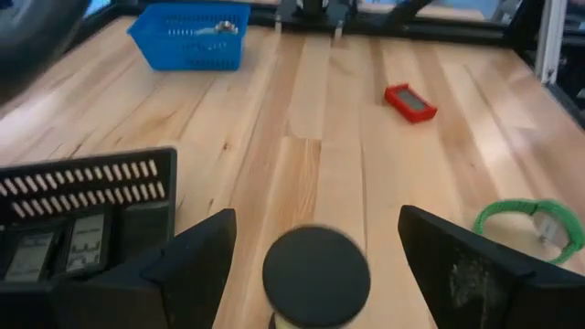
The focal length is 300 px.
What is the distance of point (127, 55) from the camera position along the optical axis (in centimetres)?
45.5

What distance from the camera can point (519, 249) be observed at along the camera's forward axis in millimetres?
247

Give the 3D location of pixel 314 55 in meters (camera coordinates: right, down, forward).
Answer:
(0.033, -0.180, 0.475)

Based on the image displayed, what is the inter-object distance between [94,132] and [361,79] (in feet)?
1.140

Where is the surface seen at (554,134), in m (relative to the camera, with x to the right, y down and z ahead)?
(0.315, -0.039, 0.355)

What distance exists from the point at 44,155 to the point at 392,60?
475 mm

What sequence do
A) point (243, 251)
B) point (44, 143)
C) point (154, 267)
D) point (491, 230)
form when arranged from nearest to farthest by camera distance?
point (154, 267)
point (243, 251)
point (491, 230)
point (44, 143)

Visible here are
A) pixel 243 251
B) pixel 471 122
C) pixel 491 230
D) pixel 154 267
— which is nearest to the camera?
pixel 154 267

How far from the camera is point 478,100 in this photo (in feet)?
1.311

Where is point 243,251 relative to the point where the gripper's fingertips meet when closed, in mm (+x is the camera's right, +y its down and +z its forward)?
(-51, 49, 128)

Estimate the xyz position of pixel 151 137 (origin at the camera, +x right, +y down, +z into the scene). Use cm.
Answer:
(-15.9, -3.3, 32.8)

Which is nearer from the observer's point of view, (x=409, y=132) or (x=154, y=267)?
(x=154, y=267)

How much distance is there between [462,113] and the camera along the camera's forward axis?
0.378 m

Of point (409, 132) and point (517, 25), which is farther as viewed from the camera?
point (517, 25)

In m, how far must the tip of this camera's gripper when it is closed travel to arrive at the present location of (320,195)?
0.171

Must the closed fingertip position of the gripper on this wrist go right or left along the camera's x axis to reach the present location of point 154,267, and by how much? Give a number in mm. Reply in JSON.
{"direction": "left", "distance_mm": 40}

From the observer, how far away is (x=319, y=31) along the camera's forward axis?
0.530m

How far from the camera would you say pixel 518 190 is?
0.292m

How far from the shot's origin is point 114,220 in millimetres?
242

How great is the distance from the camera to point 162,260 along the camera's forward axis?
66 mm

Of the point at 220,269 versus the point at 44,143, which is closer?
the point at 220,269

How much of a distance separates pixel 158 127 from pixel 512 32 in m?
0.584

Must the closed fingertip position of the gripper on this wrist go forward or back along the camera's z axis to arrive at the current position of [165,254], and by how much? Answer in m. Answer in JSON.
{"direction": "back", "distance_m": 0.041}

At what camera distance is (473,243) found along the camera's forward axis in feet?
0.244

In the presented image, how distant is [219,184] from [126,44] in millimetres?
355

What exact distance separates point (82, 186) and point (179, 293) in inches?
8.94

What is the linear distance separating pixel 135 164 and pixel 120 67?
0.274 meters
